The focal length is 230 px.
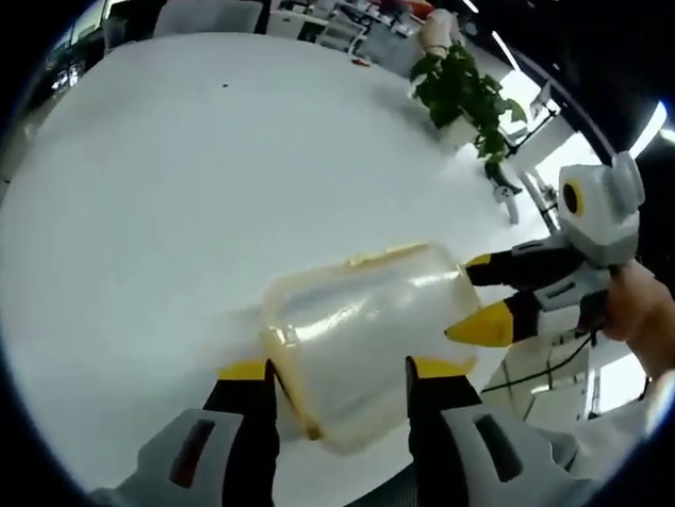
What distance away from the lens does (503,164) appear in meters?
0.970

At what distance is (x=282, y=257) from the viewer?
0.668ft

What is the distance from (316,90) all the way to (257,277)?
42.4cm

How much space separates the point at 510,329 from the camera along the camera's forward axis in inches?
4.11

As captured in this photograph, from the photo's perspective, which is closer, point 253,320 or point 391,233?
point 253,320

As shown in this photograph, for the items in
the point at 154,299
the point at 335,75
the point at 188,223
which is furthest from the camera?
the point at 335,75

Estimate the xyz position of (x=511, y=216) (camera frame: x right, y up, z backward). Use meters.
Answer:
(0.564, 0.121, -0.567)

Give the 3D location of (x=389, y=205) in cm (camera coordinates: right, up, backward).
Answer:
(7.1, 6.7, -30.3)

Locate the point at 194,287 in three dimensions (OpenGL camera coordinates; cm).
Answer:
(-11.8, -2.7, -15.7)

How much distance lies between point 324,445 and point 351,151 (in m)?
0.370

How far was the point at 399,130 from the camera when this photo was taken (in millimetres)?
453

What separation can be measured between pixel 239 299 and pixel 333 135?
0.283 metres

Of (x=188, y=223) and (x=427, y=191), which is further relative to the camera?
(x=427, y=191)

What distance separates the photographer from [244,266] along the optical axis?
0.184m

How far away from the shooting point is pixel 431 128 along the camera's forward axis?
58.4 cm

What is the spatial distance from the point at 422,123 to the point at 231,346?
712 millimetres

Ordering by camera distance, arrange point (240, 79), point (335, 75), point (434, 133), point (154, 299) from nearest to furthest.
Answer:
point (154, 299) < point (240, 79) < point (335, 75) < point (434, 133)

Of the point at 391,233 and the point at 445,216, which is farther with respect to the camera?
the point at 445,216

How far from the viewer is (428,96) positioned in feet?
1.602

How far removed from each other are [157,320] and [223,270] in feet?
0.244

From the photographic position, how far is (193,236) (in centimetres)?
17.3

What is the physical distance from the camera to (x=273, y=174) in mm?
241

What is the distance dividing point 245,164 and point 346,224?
0.137 m
